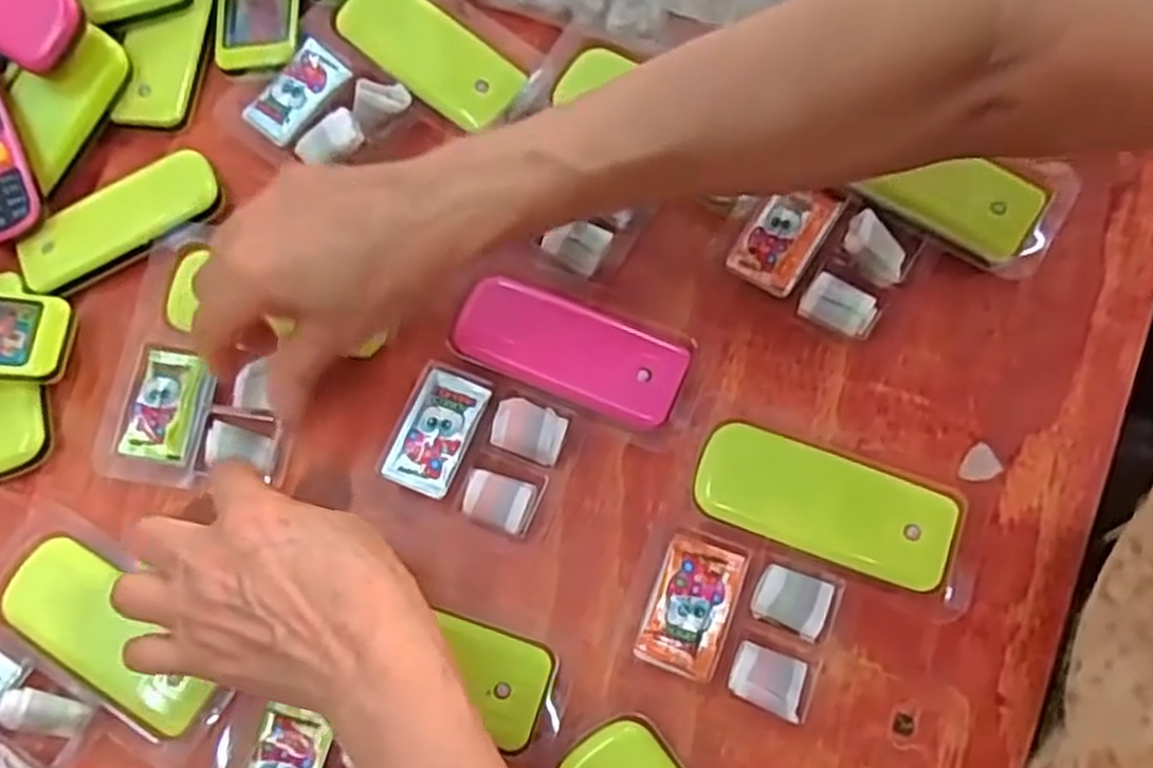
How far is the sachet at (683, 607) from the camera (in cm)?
34.4
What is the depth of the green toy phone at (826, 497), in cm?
34.9
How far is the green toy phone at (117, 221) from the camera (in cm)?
41.3
